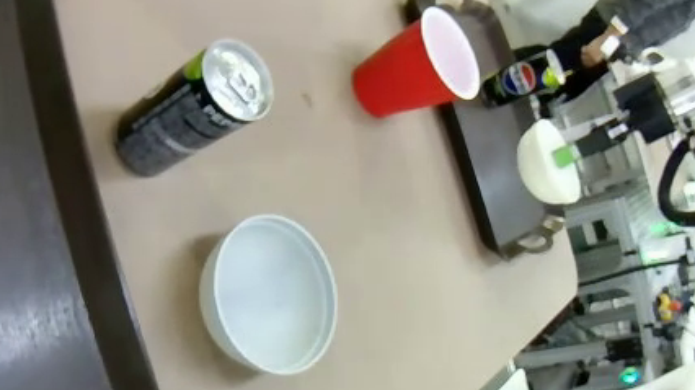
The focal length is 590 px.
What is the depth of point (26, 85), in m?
0.360
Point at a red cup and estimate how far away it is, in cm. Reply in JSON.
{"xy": [426, 69], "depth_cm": 53.2}
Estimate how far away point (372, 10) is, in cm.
68.7
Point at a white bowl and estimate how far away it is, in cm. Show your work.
Position in the image: (266, 286)
Endpoints: (269, 216), (269, 372)
Apparent size = 372 - 216 = 156 px
Real size: about 11.8 cm
Distance from the camera = focal length * real size / apparent size = 590 * 11.8 / 156 = 44.6 cm
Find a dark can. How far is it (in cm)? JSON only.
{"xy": [222, 90], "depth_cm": 32.7}
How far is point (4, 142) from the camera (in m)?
0.346
